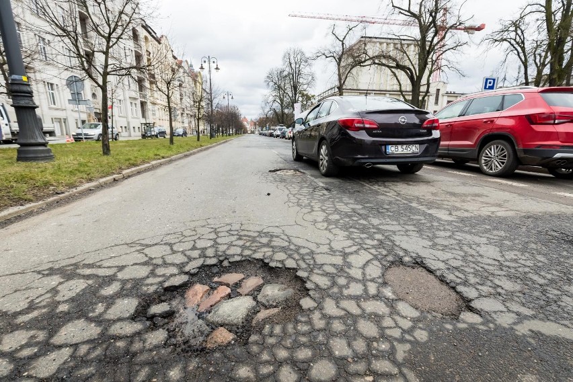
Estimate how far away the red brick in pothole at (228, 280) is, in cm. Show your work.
Opposite edges: (213, 281), (244, 277)
Physical span ≈ 23.2 cm
Span in the image = sqrt((244 - 213)^2 + (281 - 277)^2) = 31 px
Focal length ≈ 280 px
Distance = focal length * physical span / span in the image = 280 * 23.2 / 31 = 209.5 cm
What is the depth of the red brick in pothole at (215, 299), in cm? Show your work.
Opposite edges: (197, 311), (228, 287)
Physical span ≈ 25.3 cm
Span in the image = sqrt((228 - 197)^2 + (311 - 287)^2) = 39 px
Distance = focal length * physical span / span in the image = 280 * 25.3 / 39 = 181.6 cm
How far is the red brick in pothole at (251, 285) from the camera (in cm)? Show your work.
Opposite edges: (238, 292), (259, 277)
Physical span ≈ 18.6 cm
Span in the image = sqrt((259 - 238)^2 + (292 - 277)^2) = 26 px
Distance = focal length * physical span / span in the image = 280 * 18.6 / 26 = 200.3 cm
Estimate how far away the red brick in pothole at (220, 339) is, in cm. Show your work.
Opposite edges: (205, 346), (234, 334)
Physical span ≈ 16.5 cm
Span in the image = sqrt((234 - 205)^2 + (346 - 334)^2) = 31 px
Distance = focal length * physical span / span in the image = 280 * 16.5 / 31 = 149.0 cm
